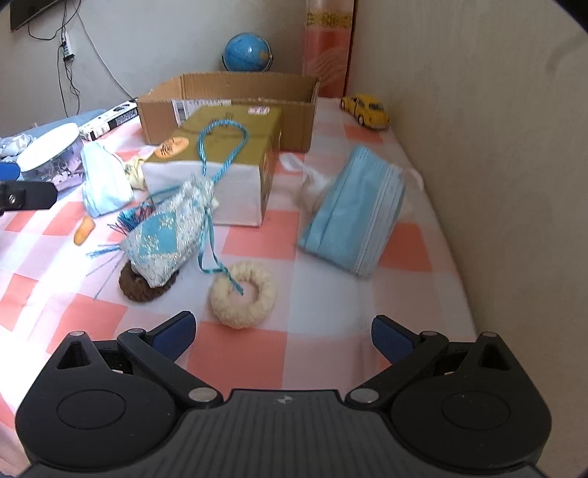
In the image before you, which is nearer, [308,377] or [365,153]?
[308,377]

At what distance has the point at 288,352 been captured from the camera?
15.2 cm

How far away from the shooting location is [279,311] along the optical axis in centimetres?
17.1

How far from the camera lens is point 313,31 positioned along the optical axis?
0.641 m

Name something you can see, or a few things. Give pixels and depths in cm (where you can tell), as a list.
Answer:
- cream fluffy ring (243,296)
- open cardboard box (296,125): 28.2 cm
- silver-blue drawstring pouch (167,239): 16.2 cm
- wall (496,147): 15.5 cm
- gold tissue pack (221,158): 18.4 cm
- yellow toy car (366,110): 37.1 cm

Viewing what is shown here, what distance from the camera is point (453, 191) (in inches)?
8.79

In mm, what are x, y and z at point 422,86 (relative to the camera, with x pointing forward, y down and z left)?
(274, -212, -179)

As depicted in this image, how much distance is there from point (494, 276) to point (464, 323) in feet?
0.137

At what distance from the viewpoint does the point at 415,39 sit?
10.50 inches

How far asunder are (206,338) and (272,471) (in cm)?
13.1

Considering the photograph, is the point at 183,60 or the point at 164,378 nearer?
the point at 164,378

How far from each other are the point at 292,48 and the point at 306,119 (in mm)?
1078

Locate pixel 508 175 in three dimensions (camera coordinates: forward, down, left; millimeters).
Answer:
(144, -56, -164)

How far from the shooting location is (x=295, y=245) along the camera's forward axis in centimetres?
21.0

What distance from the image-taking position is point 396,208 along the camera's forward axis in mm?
170

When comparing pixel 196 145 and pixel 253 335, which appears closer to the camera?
pixel 253 335

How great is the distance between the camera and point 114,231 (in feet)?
0.707

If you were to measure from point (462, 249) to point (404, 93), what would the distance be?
0.887ft
